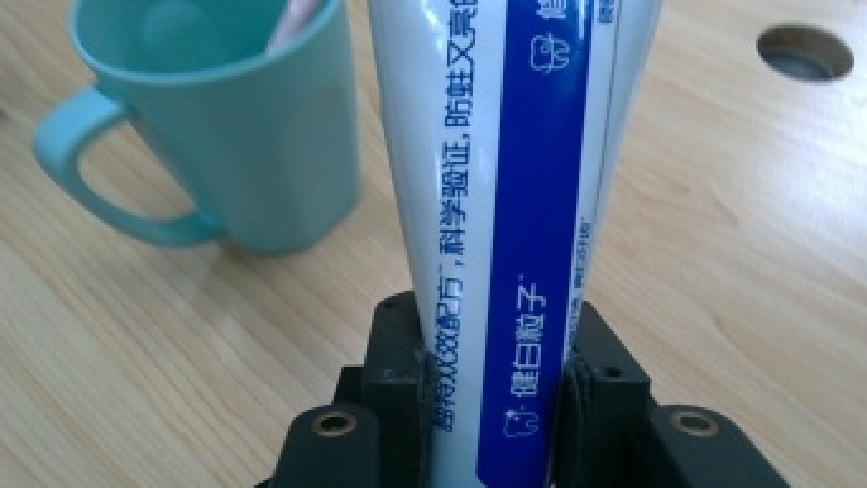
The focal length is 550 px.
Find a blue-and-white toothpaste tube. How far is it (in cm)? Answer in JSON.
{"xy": [509, 74], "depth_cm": 6.8}
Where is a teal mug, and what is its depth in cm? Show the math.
Location: (241, 112)
Opposite edges: (39, 126), (355, 126)
Apparent span = 355 - 39 = 316 px
True span ≈ 10.2 cm
Distance from the camera = focal length × true span / apparent span = 550 × 10.2 / 316 = 17.8 cm
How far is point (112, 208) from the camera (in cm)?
19.5
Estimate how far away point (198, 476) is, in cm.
20.1
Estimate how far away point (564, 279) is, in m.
0.077
